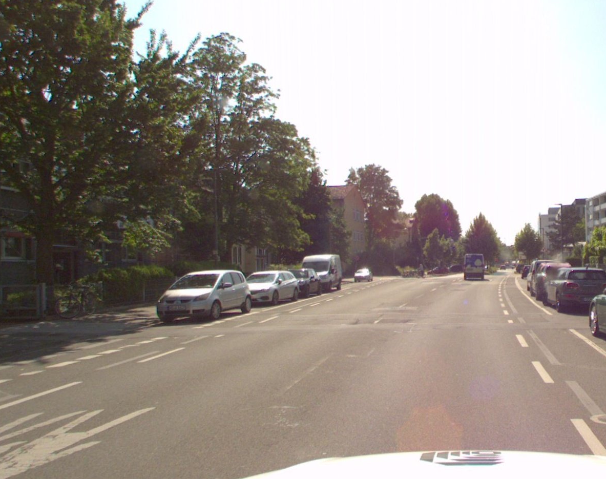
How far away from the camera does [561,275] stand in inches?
547

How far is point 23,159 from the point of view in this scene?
21.3m

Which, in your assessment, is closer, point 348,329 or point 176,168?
point 348,329

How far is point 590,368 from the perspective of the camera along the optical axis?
6.04 meters

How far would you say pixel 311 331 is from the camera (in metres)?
11.7

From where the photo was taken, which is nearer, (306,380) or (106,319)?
(306,380)

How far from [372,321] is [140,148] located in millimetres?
10224

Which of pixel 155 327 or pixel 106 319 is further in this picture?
pixel 106 319

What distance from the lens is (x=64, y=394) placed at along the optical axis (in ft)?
23.7

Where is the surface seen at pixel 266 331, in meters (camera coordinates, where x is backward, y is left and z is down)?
(-12.36, 0.73, 2.15)

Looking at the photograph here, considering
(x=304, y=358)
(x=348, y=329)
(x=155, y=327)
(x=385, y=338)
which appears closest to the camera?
(x=304, y=358)

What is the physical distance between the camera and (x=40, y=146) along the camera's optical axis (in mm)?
21690

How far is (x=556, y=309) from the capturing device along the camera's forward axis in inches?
559

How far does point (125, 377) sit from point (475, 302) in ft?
44.3

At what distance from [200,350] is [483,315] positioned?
768 cm

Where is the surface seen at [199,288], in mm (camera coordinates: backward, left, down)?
(-16385, 2817, 1482)

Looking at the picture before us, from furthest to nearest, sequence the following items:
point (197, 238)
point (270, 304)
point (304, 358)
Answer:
point (197, 238) > point (270, 304) > point (304, 358)

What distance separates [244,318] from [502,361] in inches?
402

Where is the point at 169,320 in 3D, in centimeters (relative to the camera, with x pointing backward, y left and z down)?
(-1690, 374, 247)

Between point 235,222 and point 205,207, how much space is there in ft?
7.30

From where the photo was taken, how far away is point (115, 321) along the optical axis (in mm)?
16944

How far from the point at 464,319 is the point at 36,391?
353 inches

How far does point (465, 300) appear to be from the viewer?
19101mm
